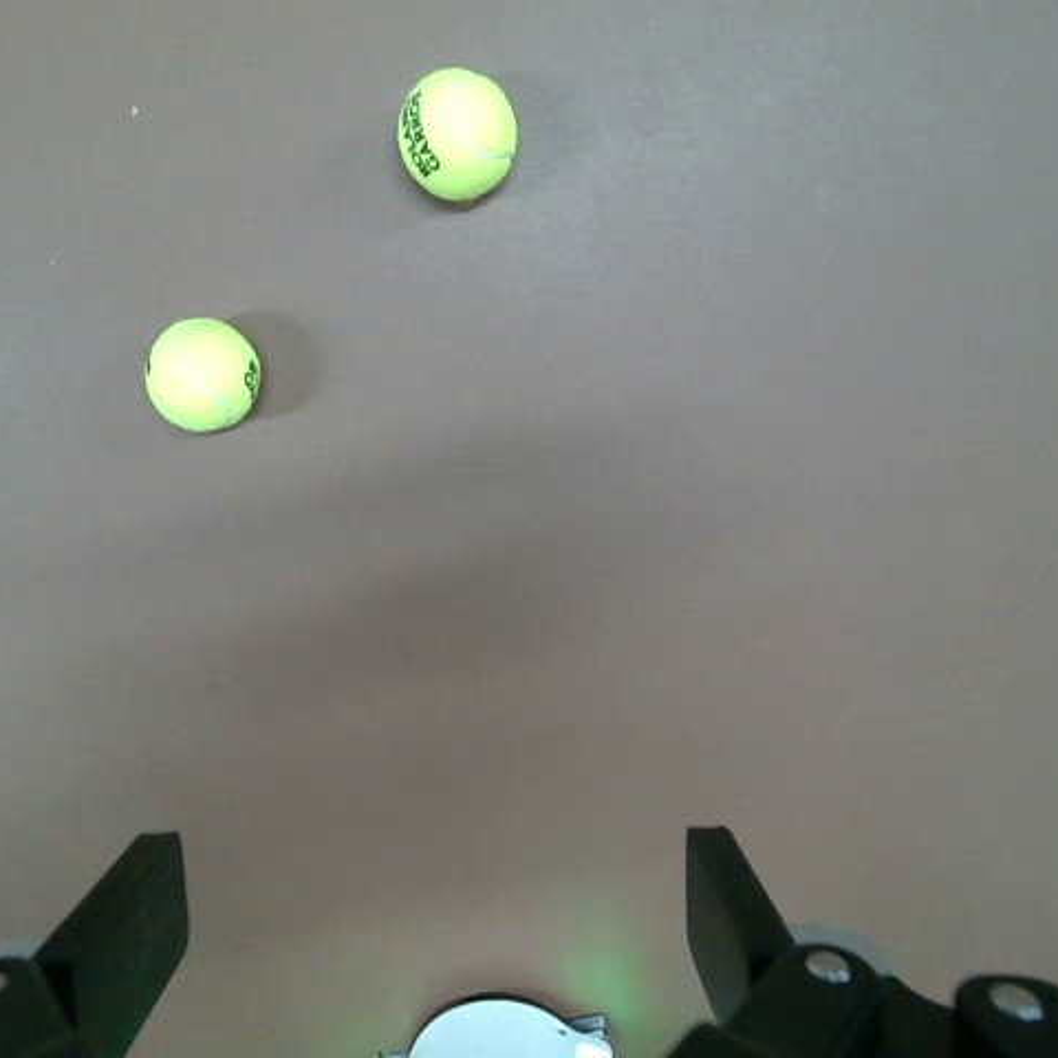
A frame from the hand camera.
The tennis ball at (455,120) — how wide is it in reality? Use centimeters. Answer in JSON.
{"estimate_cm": 6.5}
